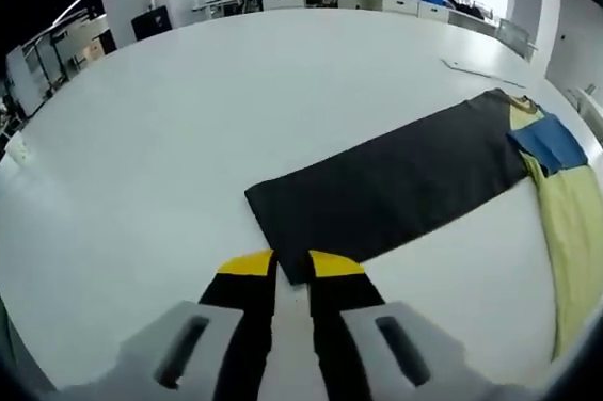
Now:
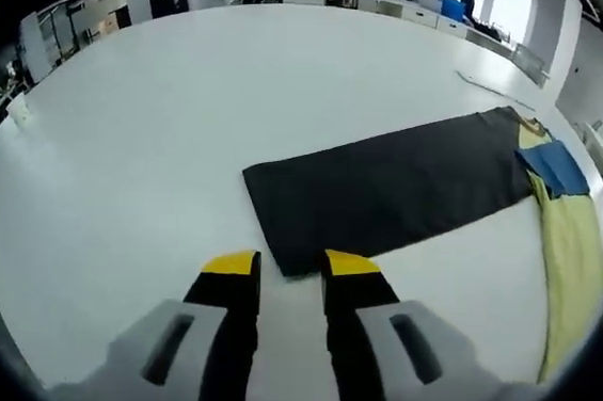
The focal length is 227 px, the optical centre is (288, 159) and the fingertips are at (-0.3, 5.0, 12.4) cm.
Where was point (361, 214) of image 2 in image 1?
[359, 218]
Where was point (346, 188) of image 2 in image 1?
[344, 195]
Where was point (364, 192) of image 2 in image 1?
[361, 197]
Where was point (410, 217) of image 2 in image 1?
[407, 213]
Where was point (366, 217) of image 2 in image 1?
[364, 220]
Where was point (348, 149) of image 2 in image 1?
[343, 157]
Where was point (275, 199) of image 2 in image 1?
[279, 215]
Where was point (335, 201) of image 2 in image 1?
[334, 208]
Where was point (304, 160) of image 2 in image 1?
[303, 173]
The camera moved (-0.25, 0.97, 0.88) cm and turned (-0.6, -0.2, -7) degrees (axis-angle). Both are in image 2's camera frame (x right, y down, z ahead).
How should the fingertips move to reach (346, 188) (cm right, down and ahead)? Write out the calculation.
In image 1: (344, 195)
Lens distortion: small
Corrected for the turn = (344, 195) rotated by (0.6, 0.2, 7) degrees = (340, 199)
Parallax in y = 199 - 188 = 11 px
Pixels from centre = 199 - 159 = 40 px
Depth = (focal length * move down - pixels from centre * move ahead) / parallax = (227 * 0.97 - 40 * 0.88) / 11 = (220.19 - 35.2) / 11 = 184.99 / 11 = 16.8 cm
Right of the camera = (x - centre x) * depth / focal length = (346 - 288) * 16.8 / 227 = 4.3 cm
Down from the camera = (y - centre y) * depth / focal length = (188 - 159) * 16.8 / 227 = 2.1 cm
Offset = (right, down, depth) - fingertips = (4.3, 2.1, 16.8) - (-0.3, 5.0, 12.4) = (4.6, -2.9, 4.4) cm
Between the fingers? no
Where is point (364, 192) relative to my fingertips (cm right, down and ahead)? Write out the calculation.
In image 1: (361, 197)
Lens distortion: small
Corrected for the turn = (361, 197) rotated by (0.6, 0.2, 7) degrees = (357, 203)
Parallax in y = 203 - 192 = 11 px
Pixels from centre = 203 - 159 = 44 px
Depth = (focal length * move down - pixels from centre * move ahead) / parallax = (227 * 0.97 - 44 * 0.88) / 11 = (220.19 - 38.72) / 11 = 181.47 / 11 = 16.5 cm
Right of the camera ≈ 5.8 cm
Down from the camera ≈ 2.5 cm
Offset = (right, down, depth) - fingertips = (5.8, 2.5, 16.5) - (-0.3, 5.0, 12.4) = (6.1, -2.5, 4.1) cm
Between the fingers? no
